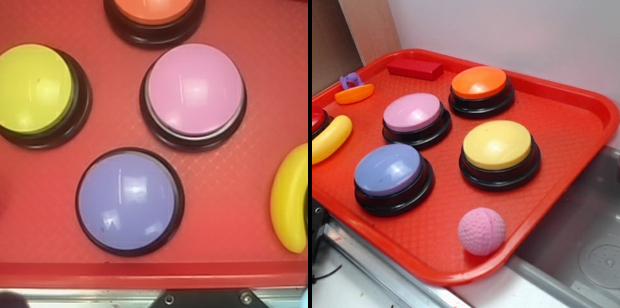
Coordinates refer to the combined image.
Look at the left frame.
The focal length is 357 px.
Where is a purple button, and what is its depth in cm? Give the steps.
Location: (129, 201)
Edges: (77, 202), (181, 202)
Size in pixels = 181 - 77 = 104 px
True size: about 7.6 cm
Distance from the camera = focal length * true size / size in pixels = 357 * 7.6 / 104 = 26.1 cm
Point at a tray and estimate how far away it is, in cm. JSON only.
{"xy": [280, 41], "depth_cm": 30.4}
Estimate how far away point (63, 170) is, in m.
0.291
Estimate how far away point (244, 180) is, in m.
0.293
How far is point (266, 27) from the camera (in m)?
0.305
